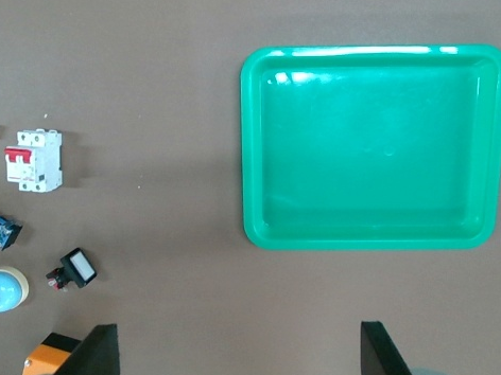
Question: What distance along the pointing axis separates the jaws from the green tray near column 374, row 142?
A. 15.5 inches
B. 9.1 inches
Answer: A

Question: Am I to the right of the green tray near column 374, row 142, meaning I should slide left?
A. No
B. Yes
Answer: A

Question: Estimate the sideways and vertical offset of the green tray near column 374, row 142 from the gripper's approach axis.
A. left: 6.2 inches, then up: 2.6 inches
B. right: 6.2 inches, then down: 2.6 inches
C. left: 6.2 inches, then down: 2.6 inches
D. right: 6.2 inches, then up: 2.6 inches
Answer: D

